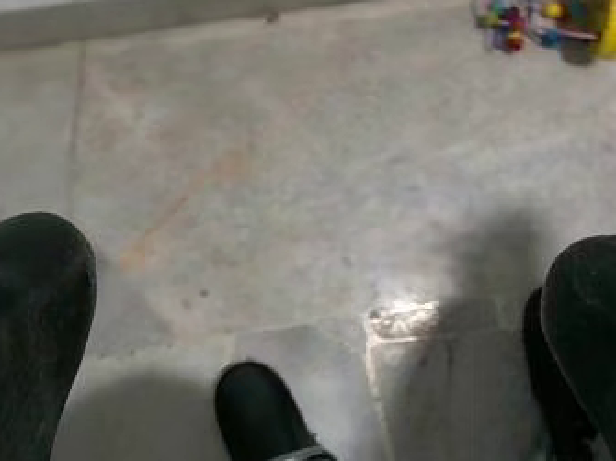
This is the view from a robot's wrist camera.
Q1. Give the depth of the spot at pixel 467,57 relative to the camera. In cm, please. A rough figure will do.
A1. approximately 69 centimeters

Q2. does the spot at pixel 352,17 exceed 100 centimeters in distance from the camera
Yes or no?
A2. no

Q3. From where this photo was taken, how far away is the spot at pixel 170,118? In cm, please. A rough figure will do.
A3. approximately 66 centimeters

